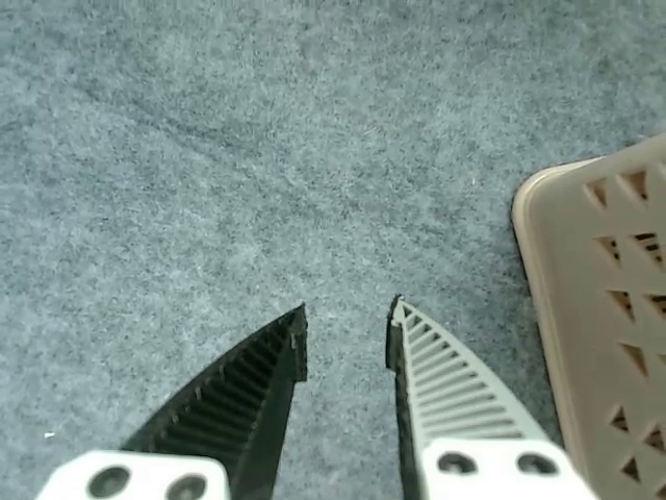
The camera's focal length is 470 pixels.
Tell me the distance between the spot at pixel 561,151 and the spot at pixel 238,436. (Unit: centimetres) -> Just about 15.7 centimetres.
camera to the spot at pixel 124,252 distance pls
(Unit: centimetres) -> It's about 17.3 centimetres away.
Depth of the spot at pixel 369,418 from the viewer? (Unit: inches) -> Somewhere near 6.9 inches.
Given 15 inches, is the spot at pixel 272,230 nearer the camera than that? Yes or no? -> Yes.
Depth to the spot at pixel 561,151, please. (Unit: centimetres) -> Somewhere near 18.0 centimetres.
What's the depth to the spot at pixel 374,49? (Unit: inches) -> 7.1 inches or so.
